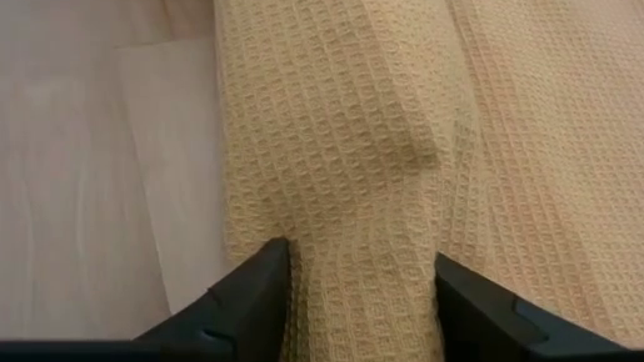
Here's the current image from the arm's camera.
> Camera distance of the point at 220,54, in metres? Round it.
0.12 metres
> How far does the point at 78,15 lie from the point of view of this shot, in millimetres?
139 millimetres
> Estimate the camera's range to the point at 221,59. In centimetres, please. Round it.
12 centimetres
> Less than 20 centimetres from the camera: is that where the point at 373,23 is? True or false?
true
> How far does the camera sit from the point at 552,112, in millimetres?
150 millimetres
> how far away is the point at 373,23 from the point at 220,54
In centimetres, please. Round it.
5 centimetres
